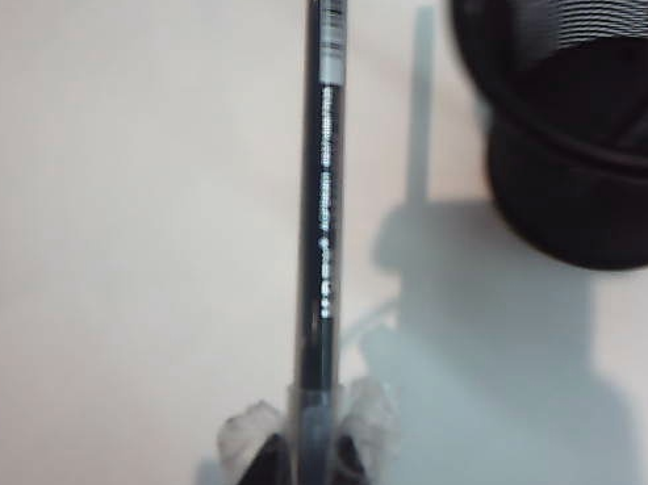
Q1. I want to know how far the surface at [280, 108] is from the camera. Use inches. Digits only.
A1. 9.6

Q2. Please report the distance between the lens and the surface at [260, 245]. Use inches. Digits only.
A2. 9.2

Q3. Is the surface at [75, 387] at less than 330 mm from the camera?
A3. Yep.

